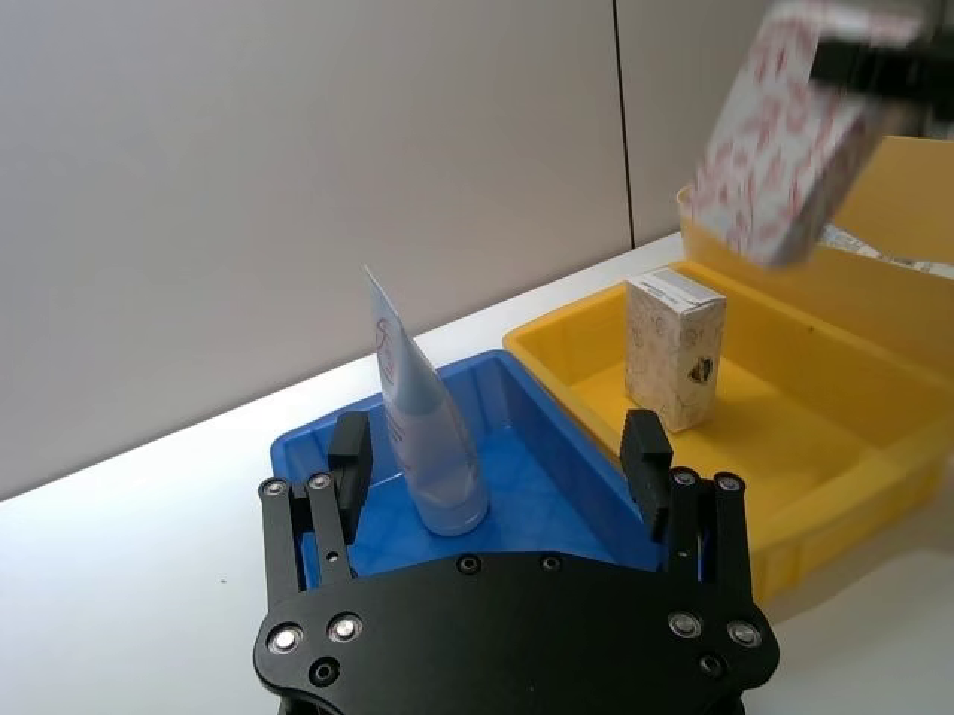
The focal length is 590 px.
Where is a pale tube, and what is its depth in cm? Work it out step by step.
Pixel: (418, 432)
Edges: (385, 415), (447, 389)
Span in pixels = √((447 − 385)² + (415 − 389)²) = 67 px
True span ≈ 3.8 cm
Distance from the camera = focal length × true span ÷ span in pixels = 590 × 3.8 ÷ 67 = 33.5 cm
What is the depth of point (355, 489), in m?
0.16
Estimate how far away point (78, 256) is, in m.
0.43
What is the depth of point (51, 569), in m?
0.41
